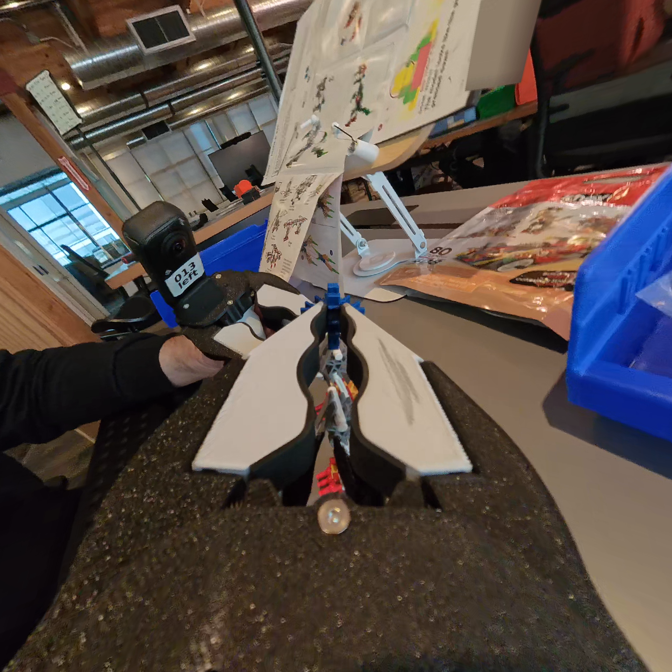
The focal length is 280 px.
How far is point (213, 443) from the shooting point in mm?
68

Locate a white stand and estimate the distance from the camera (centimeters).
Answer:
[396,207], 36.8 centimeters

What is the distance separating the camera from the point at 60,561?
0.804 feet

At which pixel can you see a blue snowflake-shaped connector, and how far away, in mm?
[331,294], 144 mm

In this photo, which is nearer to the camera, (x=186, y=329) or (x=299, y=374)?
(x=299, y=374)

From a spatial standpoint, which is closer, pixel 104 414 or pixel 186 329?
pixel 186 329

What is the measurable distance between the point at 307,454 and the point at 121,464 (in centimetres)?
31.9

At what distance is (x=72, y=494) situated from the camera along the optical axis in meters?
0.314

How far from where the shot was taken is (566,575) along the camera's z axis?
0.156 ft

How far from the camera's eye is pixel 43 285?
771 millimetres

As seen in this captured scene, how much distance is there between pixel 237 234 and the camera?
28.36 inches

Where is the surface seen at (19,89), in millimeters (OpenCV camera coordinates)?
(-3706, -2885, 3304)

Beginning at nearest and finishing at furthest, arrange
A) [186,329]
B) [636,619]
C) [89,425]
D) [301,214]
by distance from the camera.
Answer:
[636,619] → [186,329] → [301,214] → [89,425]

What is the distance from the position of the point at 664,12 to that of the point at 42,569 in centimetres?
185.3

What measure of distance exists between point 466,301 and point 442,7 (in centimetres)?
24.5

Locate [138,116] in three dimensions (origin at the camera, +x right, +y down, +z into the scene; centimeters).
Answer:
(-345.5, -382.8, 492.2)

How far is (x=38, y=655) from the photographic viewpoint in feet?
0.130

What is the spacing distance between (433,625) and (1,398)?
0.477m

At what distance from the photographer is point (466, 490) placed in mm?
59
